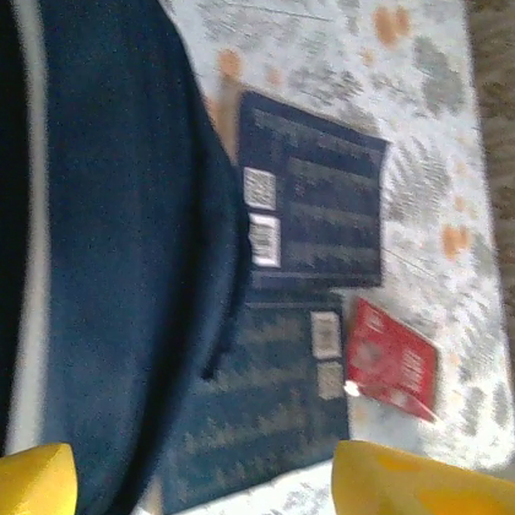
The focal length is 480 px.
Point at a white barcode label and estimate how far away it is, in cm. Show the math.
Location: (258, 183)
Endpoints: (259, 171), (259, 207)
Size in the image = 207 − 171 = 36 px
Real size ≈ 2.5 cm
Distance = focal length × real size / size in the image = 480 × 2.5 / 36 = 33.3 cm
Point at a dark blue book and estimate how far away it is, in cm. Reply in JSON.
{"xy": [269, 417], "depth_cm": 32.0}
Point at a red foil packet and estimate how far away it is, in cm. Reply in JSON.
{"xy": [391, 361], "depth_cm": 42.8}
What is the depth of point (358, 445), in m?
0.085
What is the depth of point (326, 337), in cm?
36.5
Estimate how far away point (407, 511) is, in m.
0.064
